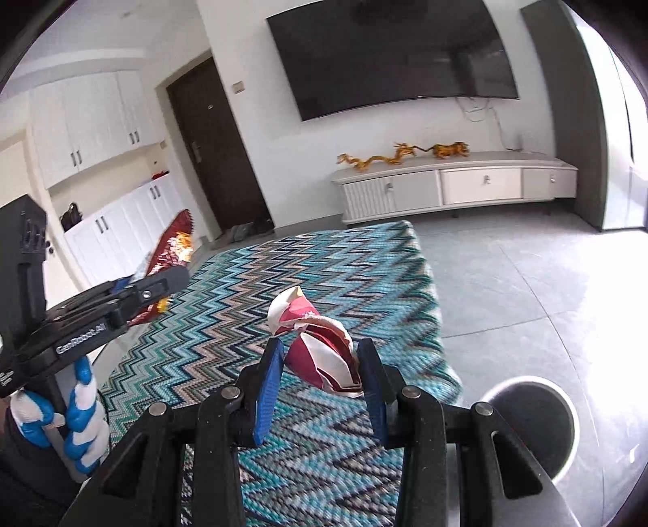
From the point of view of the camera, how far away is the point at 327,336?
0.391 feet

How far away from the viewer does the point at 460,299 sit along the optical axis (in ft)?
2.968

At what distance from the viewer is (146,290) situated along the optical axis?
13.3cm

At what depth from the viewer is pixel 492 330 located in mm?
730

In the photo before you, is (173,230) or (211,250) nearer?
(173,230)

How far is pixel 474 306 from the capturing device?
0.850 m

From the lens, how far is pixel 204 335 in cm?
39.4

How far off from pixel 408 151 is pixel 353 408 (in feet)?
5.091

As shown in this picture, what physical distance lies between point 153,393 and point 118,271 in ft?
6.119

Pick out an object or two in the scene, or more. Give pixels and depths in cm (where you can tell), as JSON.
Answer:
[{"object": "dark door", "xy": [215, 146], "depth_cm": 215.1}, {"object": "bin", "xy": [531, 422]}]

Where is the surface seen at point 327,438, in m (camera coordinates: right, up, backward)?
(0.007, -0.146, -0.202)

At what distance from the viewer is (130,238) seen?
1.662 meters

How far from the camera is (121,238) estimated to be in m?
1.569

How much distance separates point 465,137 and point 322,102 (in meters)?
0.987

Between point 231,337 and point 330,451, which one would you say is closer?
point 330,451

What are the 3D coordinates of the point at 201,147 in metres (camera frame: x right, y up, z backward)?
(-1.278, 1.446, -2.173)

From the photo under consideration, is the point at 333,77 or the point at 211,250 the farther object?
the point at 211,250

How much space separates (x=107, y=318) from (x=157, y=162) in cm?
291.2
